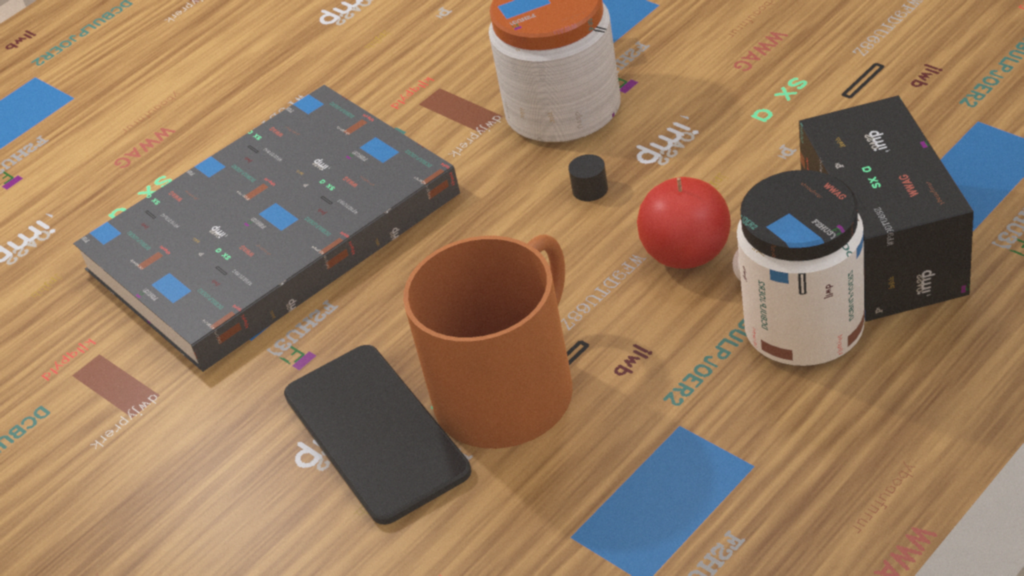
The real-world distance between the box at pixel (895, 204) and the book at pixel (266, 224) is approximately 441 mm.
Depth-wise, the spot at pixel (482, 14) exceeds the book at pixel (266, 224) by 194 mm.
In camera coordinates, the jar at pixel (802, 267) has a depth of 985 mm.
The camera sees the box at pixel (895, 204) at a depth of 1034 mm.
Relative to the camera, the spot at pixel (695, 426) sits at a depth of 1026 mm.
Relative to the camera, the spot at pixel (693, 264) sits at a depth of 1105 mm.
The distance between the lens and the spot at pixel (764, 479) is 988 mm.
